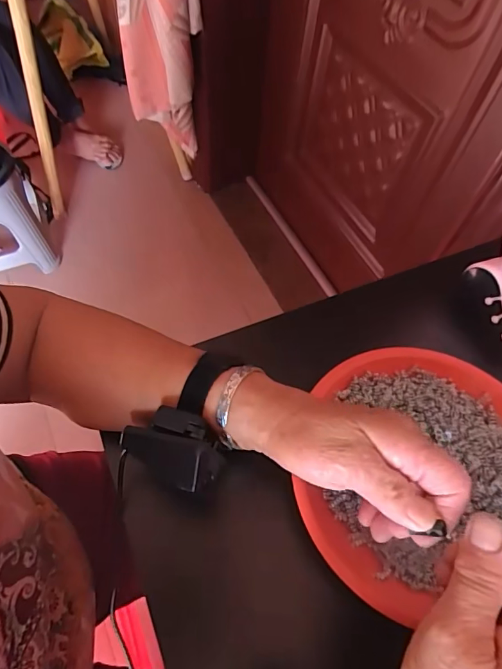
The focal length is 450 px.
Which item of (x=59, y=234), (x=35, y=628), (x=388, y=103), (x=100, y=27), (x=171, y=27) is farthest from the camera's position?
(x=100, y=27)

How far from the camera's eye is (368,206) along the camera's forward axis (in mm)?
1081

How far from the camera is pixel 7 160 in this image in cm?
105.8

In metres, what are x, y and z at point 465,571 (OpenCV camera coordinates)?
(0.102, 0.114, 0.227)

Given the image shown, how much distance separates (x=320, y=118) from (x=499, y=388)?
960 mm

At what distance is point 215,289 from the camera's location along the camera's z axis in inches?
57.74

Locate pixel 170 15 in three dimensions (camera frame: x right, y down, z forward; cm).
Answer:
(-18.0, -70.3, 95.8)

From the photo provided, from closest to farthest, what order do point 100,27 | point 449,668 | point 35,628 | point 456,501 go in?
point 449,668 → point 456,501 → point 35,628 → point 100,27

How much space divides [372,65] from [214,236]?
0.706 m

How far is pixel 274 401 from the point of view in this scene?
274mm

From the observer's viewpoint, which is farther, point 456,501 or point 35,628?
point 35,628

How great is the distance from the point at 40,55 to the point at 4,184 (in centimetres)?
49.7

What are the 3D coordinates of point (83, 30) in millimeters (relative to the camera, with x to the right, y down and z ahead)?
(-619, -1116, 1573)

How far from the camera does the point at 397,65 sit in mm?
848

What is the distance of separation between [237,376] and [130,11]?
1071 millimetres

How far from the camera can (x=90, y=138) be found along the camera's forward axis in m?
1.453

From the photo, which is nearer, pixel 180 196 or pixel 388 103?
pixel 388 103

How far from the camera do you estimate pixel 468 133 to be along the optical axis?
0.772 m

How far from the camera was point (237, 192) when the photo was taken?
1.546 metres

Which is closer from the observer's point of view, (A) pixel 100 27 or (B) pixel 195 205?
(B) pixel 195 205

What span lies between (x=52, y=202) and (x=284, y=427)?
1.362m

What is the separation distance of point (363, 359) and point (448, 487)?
0.474 feet

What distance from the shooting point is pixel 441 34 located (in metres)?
0.731
